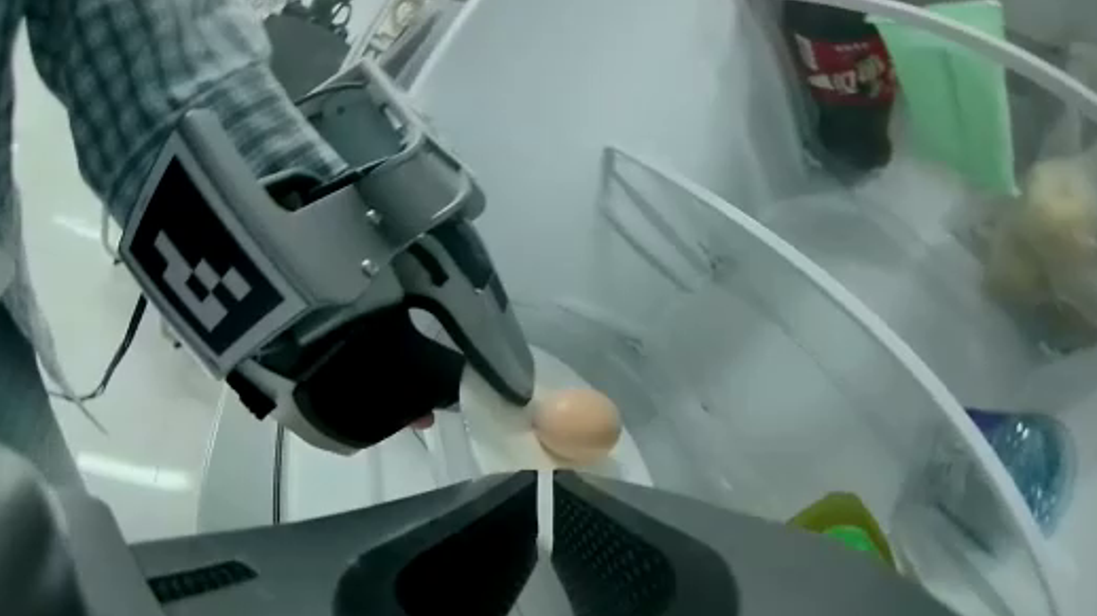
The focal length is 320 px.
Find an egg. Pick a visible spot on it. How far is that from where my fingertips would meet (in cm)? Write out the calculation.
Where the fingertips would meet: at (522, 474), depth ≈ 10.7 cm
Egg: at (574, 426), depth ≈ 15.9 cm
Forward = object depth − fingertip depth = 15.9 − 10.7 = 5.2 cm
Right of the fingertips ≈ 2.3 cm
Down from the fingertips ≈ 0.0 cm
Straight-line distance = √(forward² + right² + down²) = √(5.2² + 2.3² + 0.0²) = 5.7 cm
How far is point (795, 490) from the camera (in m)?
0.290
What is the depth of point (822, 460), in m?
0.279
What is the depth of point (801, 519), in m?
0.220
